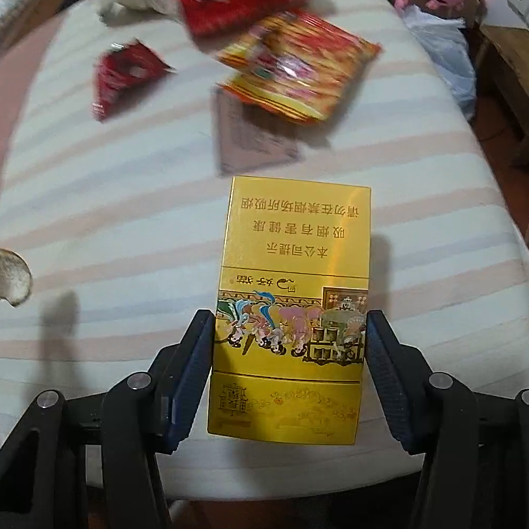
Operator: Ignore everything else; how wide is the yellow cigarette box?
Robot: 2.0 in
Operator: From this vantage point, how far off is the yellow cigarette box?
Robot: 4.4 in
